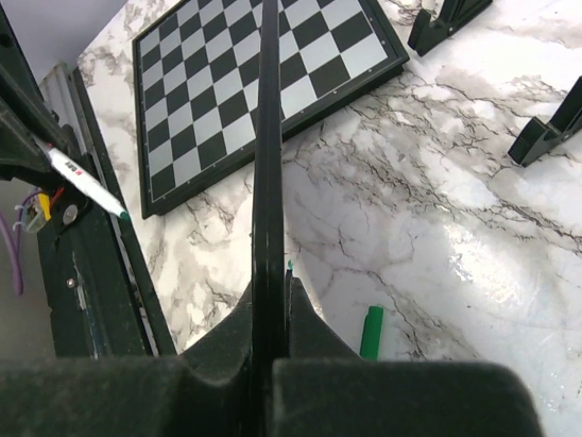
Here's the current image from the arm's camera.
Prompt: Judge whether the green cap at 372,332 lies more than 500 millimeters away from the camera. Answer yes or no.
Response: no

Prompt: What's the z-distance of the spot at pixel 46,17 from the camera, in mm? Digits only.
Response: 719

Prompt: i need the depth for the spot at pixel 537,386
Give it in mm. Digits only.
Response: 245

Prompt: If you measured from the camera, would the spot at pixel 376,329 or the spot at pixel 296,259 be closer?
Response: spot at pixel 376,329

Prompt: Tell me the distance from the viewpoint to the spot at pixel 359,182. Give it in mm. Digits only.
Response: 360

Prompt: Would you say the spot at pixel 178,100 lies more than 770 millimeters from where the camera is? Answer yes or no.
Response: no

Prompt: Tell me the distance from the camera to the spot at pixel 327,224. Give it in mm. Digits only.
Response: 362

